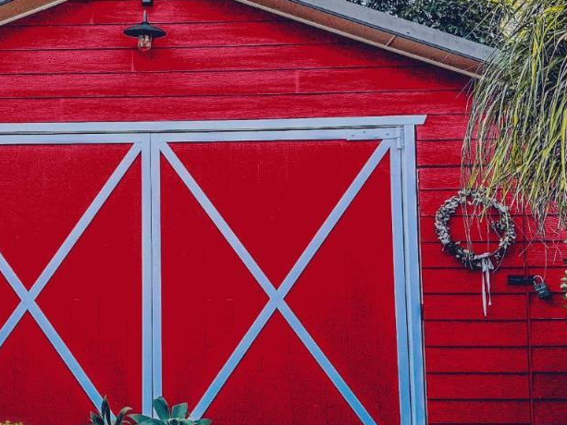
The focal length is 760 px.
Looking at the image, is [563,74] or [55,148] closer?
[563,74]

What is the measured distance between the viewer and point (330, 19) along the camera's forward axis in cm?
489

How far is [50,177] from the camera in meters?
4.80

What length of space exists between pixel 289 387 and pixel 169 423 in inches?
31.9

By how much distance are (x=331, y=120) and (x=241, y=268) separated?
1.12 metres

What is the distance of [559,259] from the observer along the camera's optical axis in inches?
197

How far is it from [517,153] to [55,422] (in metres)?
3.19

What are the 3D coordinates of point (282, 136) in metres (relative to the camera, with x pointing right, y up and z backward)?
(-0.01, 0.49, -4.95)

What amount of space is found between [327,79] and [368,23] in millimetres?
477

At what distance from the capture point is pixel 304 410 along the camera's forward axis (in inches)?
192

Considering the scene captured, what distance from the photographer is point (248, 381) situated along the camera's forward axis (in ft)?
15.9

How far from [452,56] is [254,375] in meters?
2.35

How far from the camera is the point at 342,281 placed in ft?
16.2

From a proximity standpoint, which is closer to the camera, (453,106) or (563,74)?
(563,74)

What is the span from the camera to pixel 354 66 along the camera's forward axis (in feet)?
16.5

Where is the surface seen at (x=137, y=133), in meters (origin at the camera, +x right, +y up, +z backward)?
(-0.95, 0.52, -4.86)

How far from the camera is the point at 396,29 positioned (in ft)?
15.3

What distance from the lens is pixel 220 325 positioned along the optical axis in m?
4.84

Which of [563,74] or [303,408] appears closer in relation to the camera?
[563,74]

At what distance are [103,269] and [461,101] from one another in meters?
2.53

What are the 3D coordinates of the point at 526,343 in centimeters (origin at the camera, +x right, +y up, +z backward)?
(149, -81, -497)
